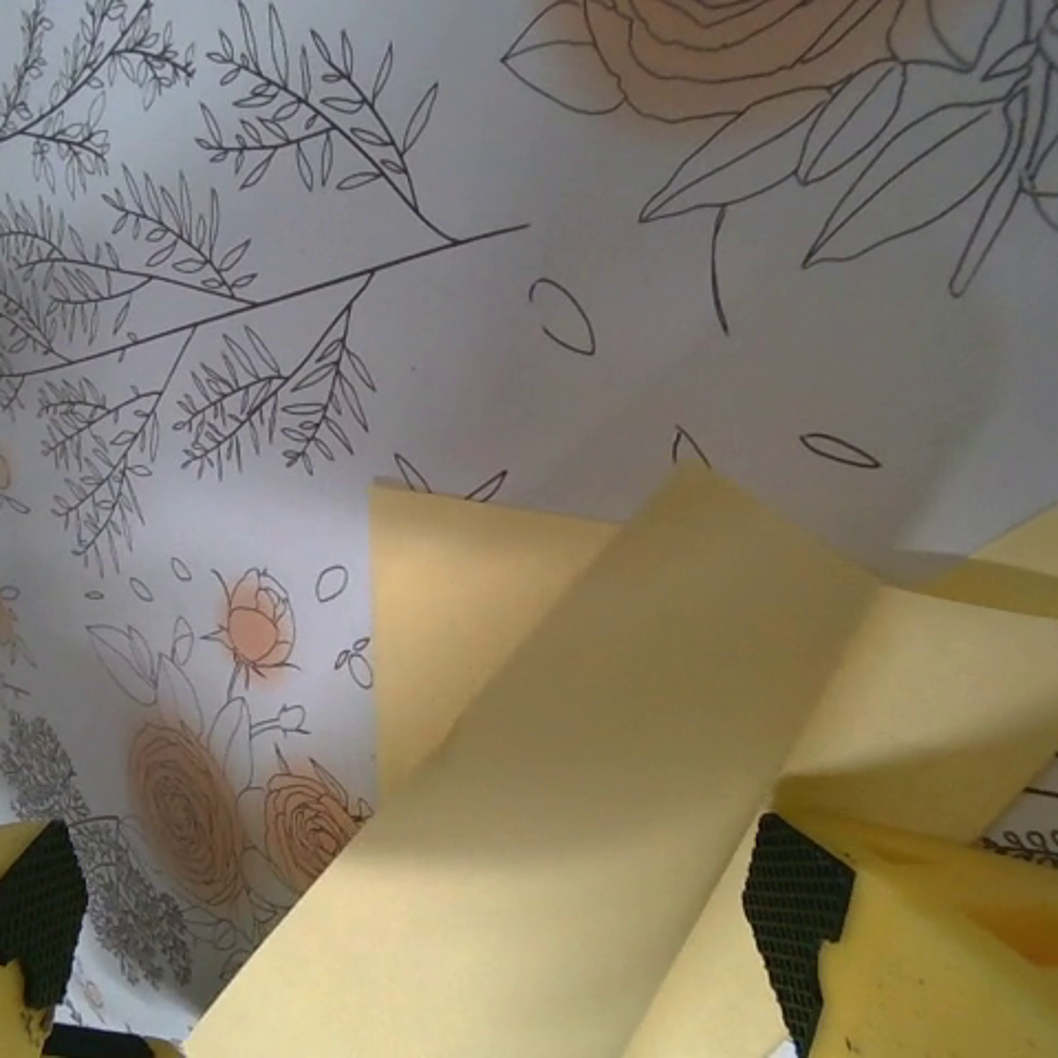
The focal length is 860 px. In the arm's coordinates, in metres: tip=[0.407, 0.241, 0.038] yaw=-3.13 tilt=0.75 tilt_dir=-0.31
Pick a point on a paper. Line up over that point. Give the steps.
Paper: at (611, 810)
Spot straight below the gripper: (527, 783)
Error right in the image ≈ 0.012 m
Error up in the image ≈ 0.000 m
Image right, in the arm's axes = (cos(yaw), sin(yaw)) = (cos(-3.13), sin(-3.13)) = (-1.000, -0.012)
Image up, in the arm's axes = (-sin(yaw), cos(yaw)) = (0.012, -1.000)
Move = error right · image right + error up · image up = 0.012 · (-1.000, -0.012) + 0.000 · (0.012, -1.000) = (-0.012, 0.000) m
New position = tip + move = (0.407, 0.241) + (-0.012, 0.000) = (0.395, 0.241) m
Distance to move = √((-0.012)² + 0.000²) = 0.012 m
Already lined up (within 0.02 m)? 0.012 < 0.02, so yes
